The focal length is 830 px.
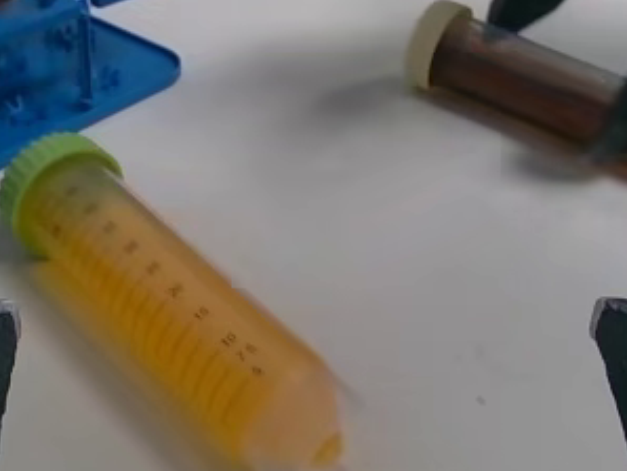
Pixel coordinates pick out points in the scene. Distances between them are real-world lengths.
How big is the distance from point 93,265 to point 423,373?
84mm

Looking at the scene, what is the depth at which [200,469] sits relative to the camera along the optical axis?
0.175m

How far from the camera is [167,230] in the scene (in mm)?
206

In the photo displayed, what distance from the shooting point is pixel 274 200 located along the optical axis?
10.22 inches

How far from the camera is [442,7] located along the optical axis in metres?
0.325

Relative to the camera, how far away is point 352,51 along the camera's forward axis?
0.352 meters

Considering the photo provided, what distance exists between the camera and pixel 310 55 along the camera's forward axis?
345 mm

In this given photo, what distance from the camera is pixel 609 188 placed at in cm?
28.2

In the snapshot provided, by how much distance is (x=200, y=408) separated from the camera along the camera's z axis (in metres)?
0.176

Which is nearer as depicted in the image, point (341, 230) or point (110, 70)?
point (341, 230)

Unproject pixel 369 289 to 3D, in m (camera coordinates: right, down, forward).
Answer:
(0.015, 0.015, 0.228)

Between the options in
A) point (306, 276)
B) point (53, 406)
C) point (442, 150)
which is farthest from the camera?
point (442, 150)

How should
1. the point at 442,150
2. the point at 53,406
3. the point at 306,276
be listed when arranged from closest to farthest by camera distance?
the point at 53,406
the point at 306,276
the point at 442,150

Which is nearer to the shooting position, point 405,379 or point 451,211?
point 405,379

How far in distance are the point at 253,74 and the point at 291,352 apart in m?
0.176

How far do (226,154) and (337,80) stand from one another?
7.2cm

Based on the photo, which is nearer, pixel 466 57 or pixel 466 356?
pixel 466 356

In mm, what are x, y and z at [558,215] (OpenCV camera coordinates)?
(75, -6, 267)

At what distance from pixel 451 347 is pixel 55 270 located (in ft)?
0.341

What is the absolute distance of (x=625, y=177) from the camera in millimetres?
288

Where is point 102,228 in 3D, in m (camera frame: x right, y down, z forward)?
(-0.053, -0.002, 0.204)

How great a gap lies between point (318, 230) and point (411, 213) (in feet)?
0.102

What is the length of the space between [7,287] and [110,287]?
0.040 metres
